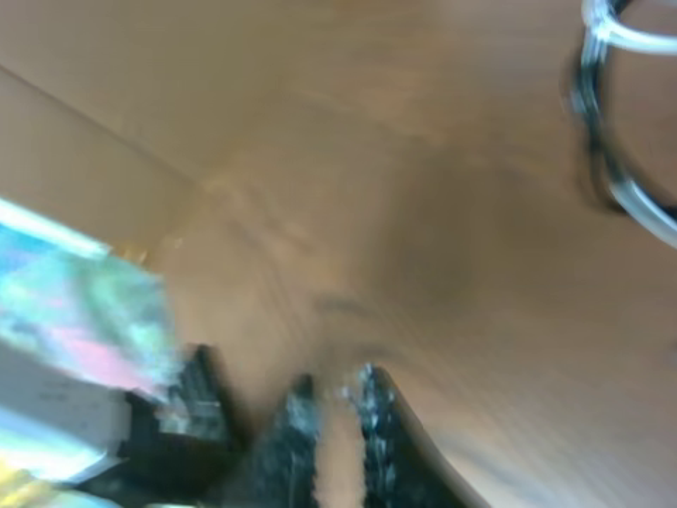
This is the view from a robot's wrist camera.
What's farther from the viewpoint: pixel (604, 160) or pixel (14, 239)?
Pixel (14, 239)
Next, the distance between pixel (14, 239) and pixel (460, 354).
About 819 mm
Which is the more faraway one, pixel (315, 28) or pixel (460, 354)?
Pixel (315, 28)
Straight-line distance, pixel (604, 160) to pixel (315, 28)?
About 677 mm
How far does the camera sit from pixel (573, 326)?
About 316 mm
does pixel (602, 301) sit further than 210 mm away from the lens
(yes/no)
Yes
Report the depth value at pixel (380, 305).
About 450 mm
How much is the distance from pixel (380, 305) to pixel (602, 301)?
About 197 mm
